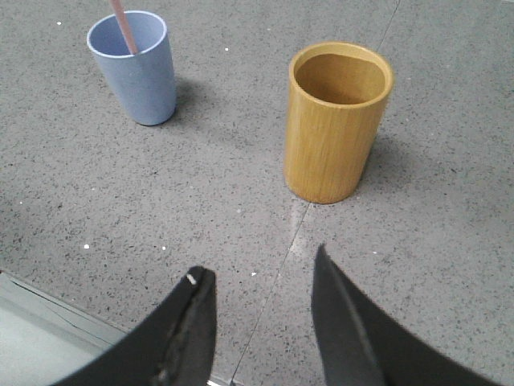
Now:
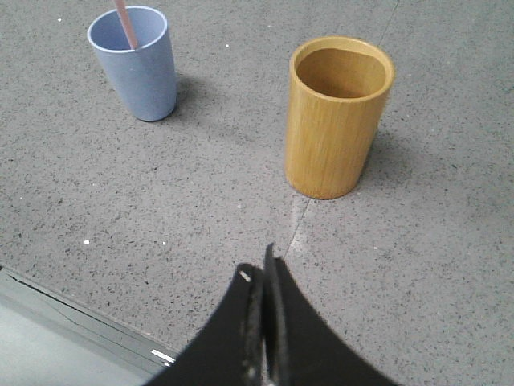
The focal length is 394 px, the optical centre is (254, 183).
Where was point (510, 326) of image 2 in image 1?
[509, 331]
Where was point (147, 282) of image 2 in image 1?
[146, 287]
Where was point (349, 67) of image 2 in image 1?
[348, 72]
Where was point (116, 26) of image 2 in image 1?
[115, 32]
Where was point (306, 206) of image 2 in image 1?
[305, 210]
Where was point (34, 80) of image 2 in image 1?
[34, 83]
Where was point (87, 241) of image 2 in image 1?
[86, 246]
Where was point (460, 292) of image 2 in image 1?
[459, 296]
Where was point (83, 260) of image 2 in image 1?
[83, 265]
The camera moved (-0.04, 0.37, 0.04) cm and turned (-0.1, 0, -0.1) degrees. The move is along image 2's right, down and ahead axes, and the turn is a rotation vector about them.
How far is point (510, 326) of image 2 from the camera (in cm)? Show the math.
Same point in image 1: (509, 331)
Lens distortion: small
Corrected for the turn = (509, 331) rotated by (0.1, 0, 0.1) degrees = (509, 331)
Disparity in y = 331 - 326 = 5 px, too small to triangulate
Depth by eye ≈ 32.1 cm
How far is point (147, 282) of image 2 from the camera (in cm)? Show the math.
Same point in image 1: (146, 287)
Lens distortion: small
Corrected for the turn = (146, 287) rotated by (0.1, 0, 0.1) degrees = (146, 286)
Disparity in y = 286 - 282 = 4 px, too small to triangulate
Depth by eye ≈ 35.1 cm
